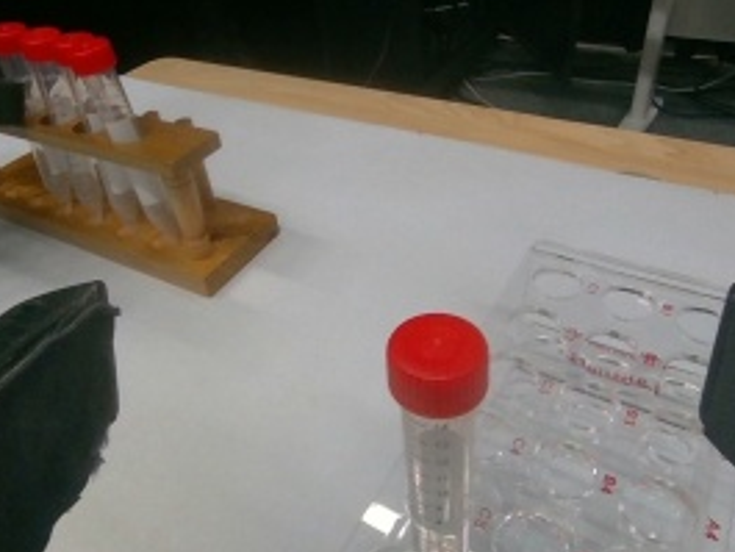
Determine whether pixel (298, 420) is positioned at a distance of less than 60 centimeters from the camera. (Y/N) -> Y
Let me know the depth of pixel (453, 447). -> 13.1 centimeters
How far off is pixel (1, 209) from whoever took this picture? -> 41.1 centimeters
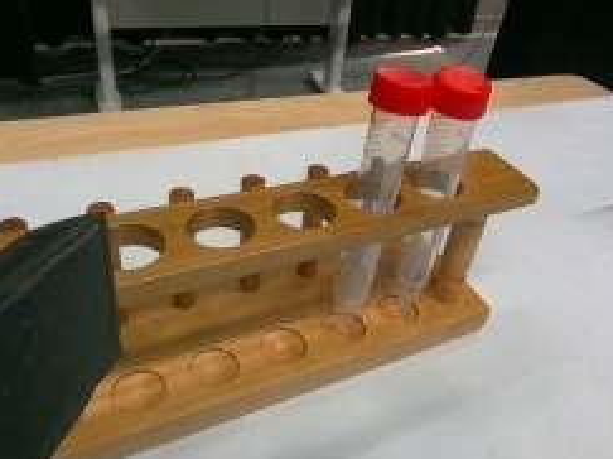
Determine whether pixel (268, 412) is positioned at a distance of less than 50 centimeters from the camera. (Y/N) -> Y
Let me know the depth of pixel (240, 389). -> 21.9 centimeters
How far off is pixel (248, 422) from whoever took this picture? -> 22.3 centimeters
